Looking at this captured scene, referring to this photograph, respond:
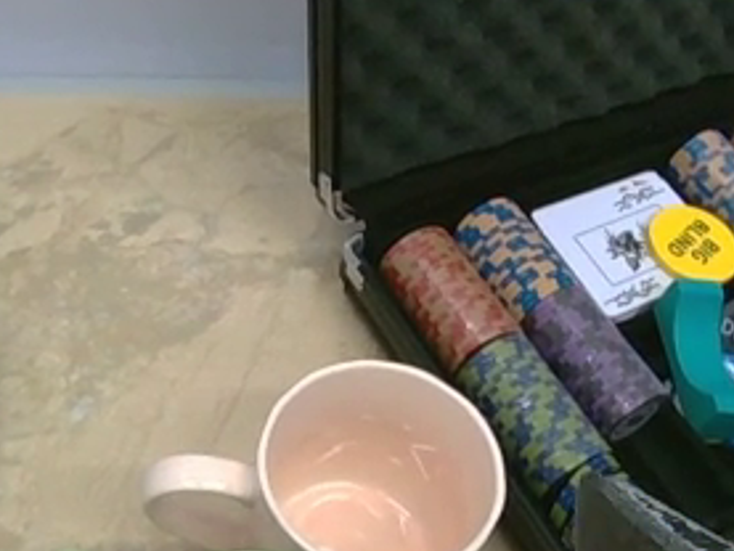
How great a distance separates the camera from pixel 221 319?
0.496 meters

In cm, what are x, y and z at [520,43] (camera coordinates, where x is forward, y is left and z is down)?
(51.8, -7.5, -11.4)

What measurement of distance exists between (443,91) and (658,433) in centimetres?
19.1

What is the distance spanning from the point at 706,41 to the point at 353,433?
1.080 ft

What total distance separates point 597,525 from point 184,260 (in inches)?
15.72

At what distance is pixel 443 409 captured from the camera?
386 mm

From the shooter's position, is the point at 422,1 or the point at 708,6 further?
the point at 708,6

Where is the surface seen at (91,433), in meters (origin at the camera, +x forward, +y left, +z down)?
(0.444, 0.121, 0.069)

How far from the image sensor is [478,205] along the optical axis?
1.716ft

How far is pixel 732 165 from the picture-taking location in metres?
0.559

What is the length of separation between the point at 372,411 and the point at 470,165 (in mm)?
176

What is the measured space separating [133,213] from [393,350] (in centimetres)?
15.2

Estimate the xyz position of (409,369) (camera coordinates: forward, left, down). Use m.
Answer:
(0.386, -0.015, 0.035)

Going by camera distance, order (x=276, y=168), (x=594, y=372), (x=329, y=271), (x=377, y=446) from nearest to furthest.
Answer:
(x=377, y=446), (x=594, y=372), (x=329, y=271), (x=276, y=168)

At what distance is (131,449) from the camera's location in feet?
1.454

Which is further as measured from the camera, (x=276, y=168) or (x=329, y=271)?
(x=276, y=168)

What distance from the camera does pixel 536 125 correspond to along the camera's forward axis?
0.553 meters

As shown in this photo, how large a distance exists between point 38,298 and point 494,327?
0.701ft

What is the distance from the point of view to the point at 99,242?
0.512 metres

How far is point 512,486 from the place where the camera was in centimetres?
42.6

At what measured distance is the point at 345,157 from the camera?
486mm

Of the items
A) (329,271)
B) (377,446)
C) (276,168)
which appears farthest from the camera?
(276,168)
